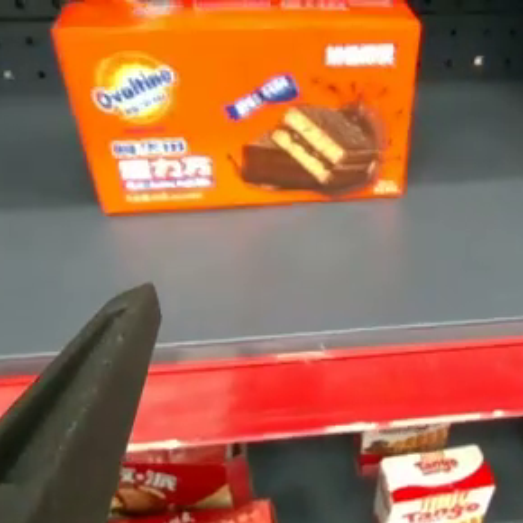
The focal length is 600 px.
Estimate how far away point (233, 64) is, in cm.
30.4
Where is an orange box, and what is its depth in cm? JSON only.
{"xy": [244, 96], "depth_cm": 31.7}
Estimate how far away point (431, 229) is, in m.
0.347
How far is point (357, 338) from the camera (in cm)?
28.0
